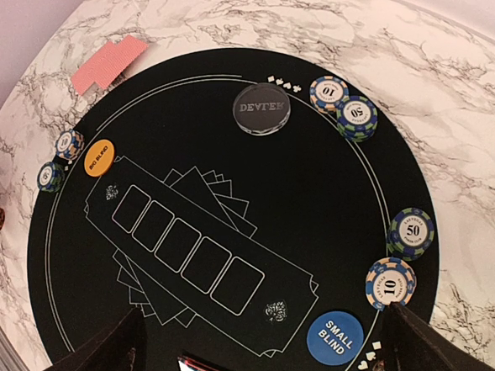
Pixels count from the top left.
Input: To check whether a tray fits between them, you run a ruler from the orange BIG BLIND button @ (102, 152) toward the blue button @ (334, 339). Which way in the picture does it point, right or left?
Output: Right
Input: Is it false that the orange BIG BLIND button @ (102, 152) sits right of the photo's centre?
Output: Yes
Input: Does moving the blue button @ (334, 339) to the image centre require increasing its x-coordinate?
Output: No
